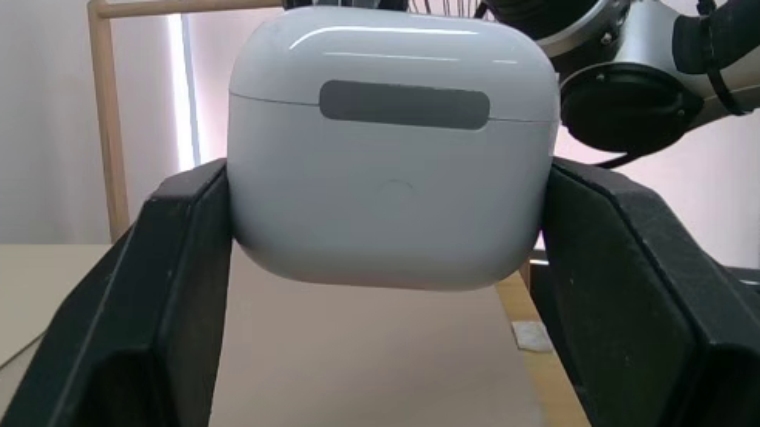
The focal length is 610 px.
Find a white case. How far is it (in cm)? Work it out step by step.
Position in the image: (393, 136)
Edges: (230, 137), (550, 160)
Span in pixels = sqrt((550 - 230)^2 + (160 - 137)^2) = 321 px
Actual span ≈ 4.8 cm
Depth = focal length * actual span / span in pixels = 610 * 4.8 / 321 = 9.1 cm
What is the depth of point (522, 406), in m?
0.363
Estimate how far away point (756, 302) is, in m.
0.062
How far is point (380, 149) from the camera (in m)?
0.088
